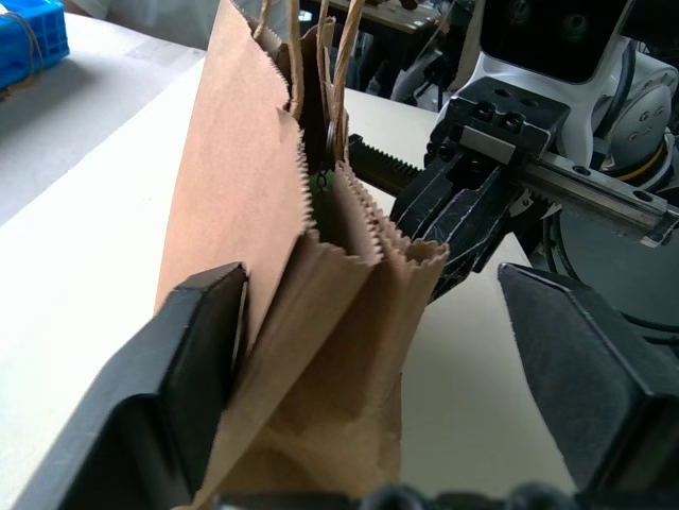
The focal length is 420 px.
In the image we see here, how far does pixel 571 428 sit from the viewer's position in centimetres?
7.2

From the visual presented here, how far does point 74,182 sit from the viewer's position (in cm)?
30.5

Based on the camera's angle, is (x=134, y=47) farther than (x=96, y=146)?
Yes

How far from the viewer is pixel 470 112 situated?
0.14 metres

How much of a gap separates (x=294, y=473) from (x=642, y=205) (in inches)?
4.93

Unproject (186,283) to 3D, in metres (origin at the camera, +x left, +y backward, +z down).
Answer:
(0.029, -0.079, 0.005)

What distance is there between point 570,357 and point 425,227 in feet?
0.18

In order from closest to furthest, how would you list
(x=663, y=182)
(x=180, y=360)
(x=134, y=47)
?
(x=180, y=360) → (x=663, y=182) → (x=134, y=47)

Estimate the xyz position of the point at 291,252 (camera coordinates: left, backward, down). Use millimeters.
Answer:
(8, -69, -1)

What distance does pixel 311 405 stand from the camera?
8.9 cm

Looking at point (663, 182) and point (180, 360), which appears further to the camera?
point (663, 182)

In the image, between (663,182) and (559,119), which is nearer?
(559,119)

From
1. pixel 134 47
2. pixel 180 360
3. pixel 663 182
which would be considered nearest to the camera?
pixel 180 360

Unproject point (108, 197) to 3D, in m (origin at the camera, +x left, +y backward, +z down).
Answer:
(0.166, -0.302, -0.044)

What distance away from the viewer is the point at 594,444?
6.7 cm

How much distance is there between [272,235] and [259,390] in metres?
0.03

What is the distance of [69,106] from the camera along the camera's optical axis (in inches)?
15.40

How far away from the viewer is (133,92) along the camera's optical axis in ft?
1.48

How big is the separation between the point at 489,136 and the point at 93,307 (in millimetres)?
211

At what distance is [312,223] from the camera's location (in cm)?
6.7

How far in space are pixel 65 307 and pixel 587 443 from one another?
237 mm

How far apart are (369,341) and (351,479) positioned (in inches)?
1.75

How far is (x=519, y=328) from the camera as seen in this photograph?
9.2cm
